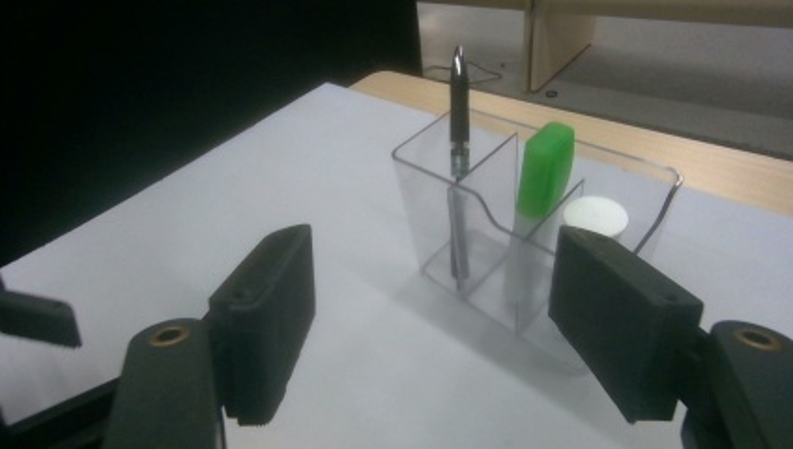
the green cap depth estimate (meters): 0.173
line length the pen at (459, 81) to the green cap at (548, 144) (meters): 0.083
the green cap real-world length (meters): 0.046
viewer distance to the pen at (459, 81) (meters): 0.234
